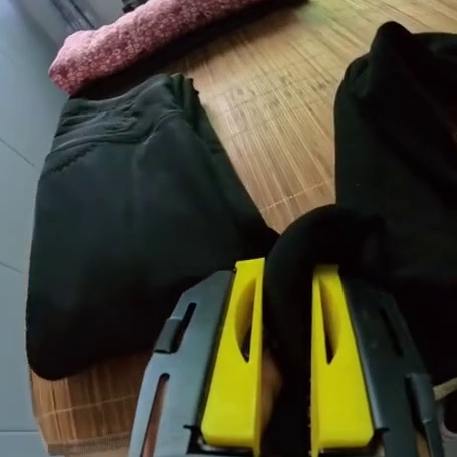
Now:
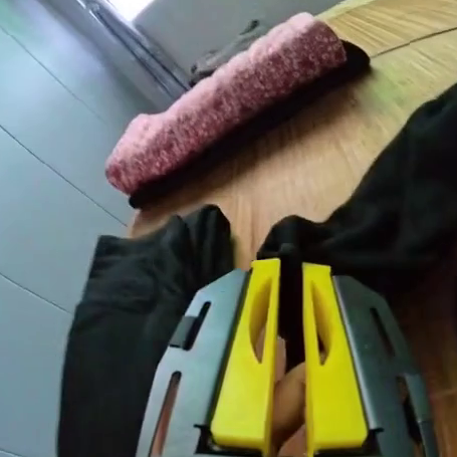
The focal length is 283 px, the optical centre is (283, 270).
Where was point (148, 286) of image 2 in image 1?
[137, 123]
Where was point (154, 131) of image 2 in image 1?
[104, 35]
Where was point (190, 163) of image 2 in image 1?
[139, 62]
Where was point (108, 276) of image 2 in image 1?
[84, 126]
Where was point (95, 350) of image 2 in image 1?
[85, 174]
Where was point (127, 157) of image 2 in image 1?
[76, 56]
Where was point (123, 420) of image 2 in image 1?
[132, 213]
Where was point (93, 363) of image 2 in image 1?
[84, 184]
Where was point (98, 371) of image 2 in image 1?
[92, 188]
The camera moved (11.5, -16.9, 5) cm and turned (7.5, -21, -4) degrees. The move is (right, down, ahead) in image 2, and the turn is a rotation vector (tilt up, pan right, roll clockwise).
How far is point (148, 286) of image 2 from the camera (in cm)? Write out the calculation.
Same point in image 1: (137, 123)
Lens distortion: too large to triangulate
Depth by eye ~ 31.7 cm
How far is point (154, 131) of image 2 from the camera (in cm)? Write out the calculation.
Same point in image 1: (104, 35)
Lens distortion: too large to triangulate
Depth by eye ~ 55.7 cm
